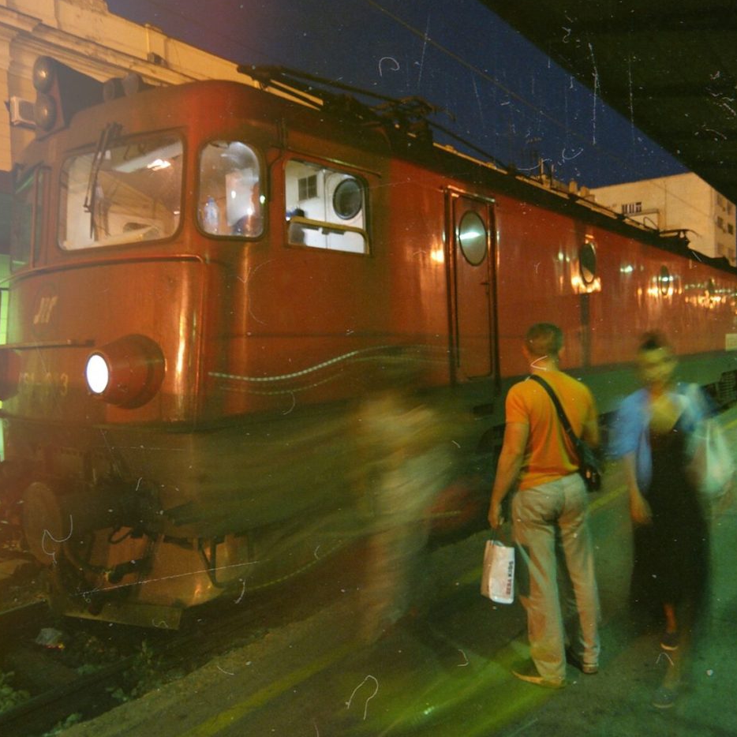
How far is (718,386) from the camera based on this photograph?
1517 centimetres

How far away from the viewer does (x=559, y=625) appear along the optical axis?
11.6ft

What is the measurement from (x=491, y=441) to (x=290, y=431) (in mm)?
2834

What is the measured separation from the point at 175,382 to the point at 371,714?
2.12m

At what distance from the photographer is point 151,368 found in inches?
154

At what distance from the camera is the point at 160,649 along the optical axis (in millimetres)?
4336

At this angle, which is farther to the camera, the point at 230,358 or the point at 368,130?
the point at 368,130

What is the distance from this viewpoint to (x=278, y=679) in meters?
3.86

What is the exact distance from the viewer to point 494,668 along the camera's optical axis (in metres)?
3.81

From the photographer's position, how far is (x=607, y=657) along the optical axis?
3.85 meters

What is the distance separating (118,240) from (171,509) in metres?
1.80

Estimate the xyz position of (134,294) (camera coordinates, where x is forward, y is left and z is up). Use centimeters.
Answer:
(413, 146, 46)

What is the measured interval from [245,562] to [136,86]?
3261mm

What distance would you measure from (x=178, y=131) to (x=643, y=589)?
401 centimetres

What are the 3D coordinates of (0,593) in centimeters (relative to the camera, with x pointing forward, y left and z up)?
(540, 297, -181)

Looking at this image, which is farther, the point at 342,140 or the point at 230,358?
the point at 342,140

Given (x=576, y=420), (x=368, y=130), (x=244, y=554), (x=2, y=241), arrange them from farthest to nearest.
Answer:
(x=2, y=241) > (x=368, y=130) > (x=244, y=554) > (x=576, y=420)

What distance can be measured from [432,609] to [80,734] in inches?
89.5

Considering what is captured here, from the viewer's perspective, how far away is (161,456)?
391cm

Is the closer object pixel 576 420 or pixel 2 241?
pixel 576 420

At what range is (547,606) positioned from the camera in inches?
138

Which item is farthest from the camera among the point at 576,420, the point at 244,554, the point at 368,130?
the point at 368,130

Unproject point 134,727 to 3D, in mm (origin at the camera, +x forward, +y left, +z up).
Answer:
(3440, 1202, -1843)
